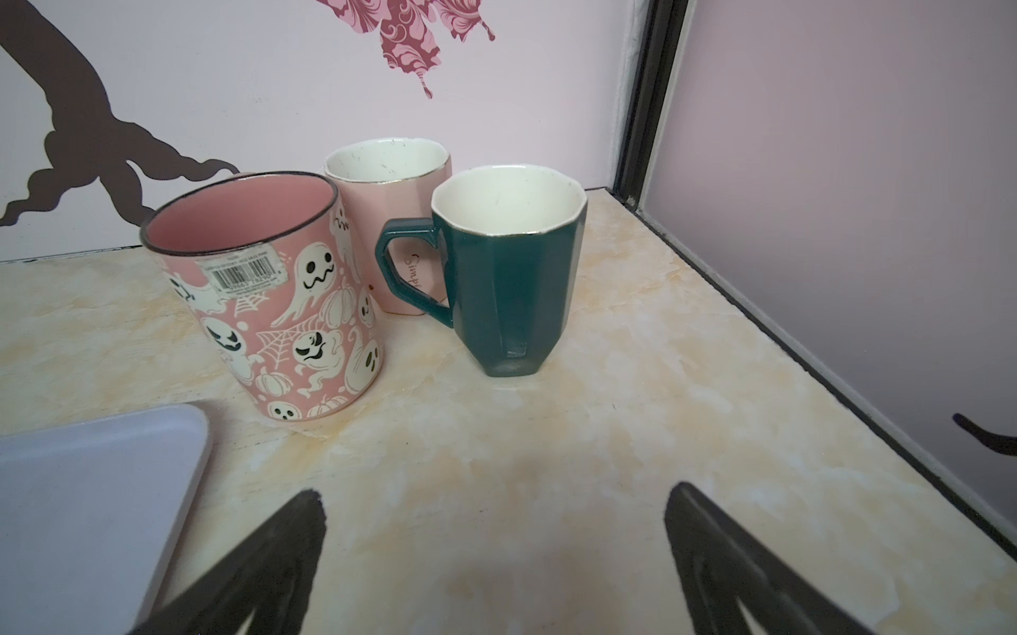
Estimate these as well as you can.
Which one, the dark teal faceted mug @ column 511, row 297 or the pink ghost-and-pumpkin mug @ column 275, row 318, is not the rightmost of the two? the pink ghost-and-pumpkin mug
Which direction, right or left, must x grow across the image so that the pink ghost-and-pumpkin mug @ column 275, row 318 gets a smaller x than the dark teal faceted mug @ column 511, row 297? right
